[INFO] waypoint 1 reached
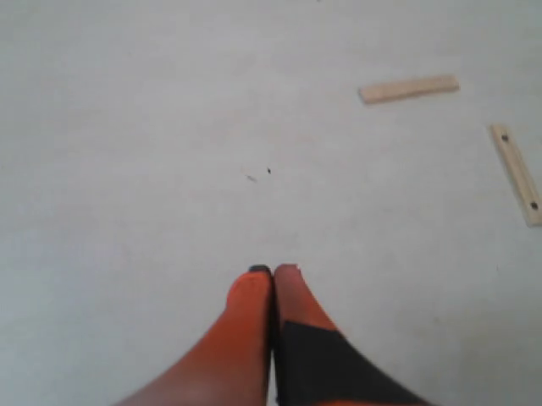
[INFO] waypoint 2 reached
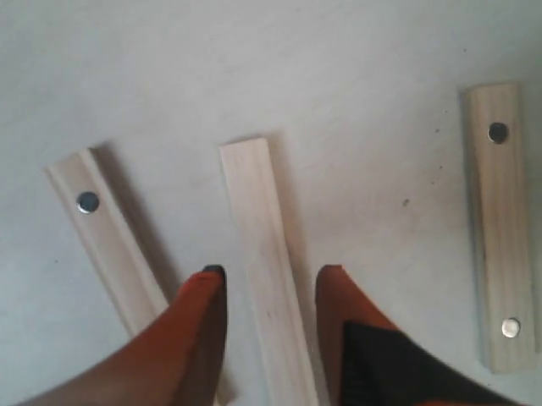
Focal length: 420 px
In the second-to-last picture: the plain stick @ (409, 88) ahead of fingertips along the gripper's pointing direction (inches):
13
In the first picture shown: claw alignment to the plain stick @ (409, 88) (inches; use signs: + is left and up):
[-6, 0]
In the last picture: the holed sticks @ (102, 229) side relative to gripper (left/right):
left
